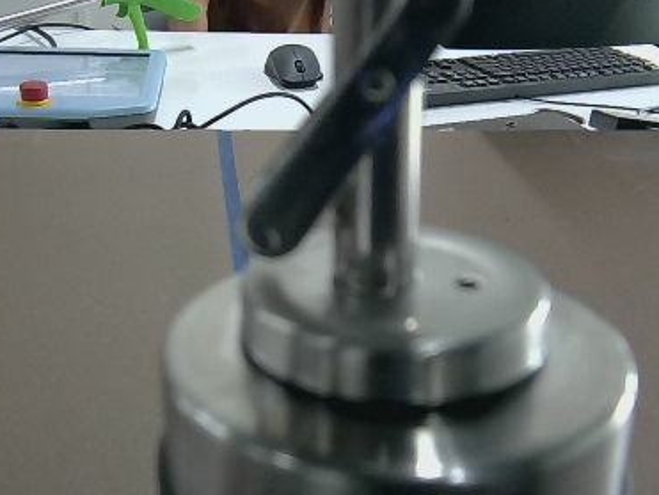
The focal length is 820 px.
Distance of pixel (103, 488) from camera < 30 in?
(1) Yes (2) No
1
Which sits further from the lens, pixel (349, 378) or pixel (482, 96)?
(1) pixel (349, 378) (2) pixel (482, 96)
2
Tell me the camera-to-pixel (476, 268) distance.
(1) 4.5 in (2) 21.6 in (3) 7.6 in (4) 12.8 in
3
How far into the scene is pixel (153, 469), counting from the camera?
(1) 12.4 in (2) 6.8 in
1
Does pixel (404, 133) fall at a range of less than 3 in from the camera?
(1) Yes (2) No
2
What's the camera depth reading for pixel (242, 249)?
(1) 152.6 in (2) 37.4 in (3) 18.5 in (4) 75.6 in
3
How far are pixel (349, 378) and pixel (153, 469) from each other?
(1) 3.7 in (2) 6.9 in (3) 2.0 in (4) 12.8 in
2
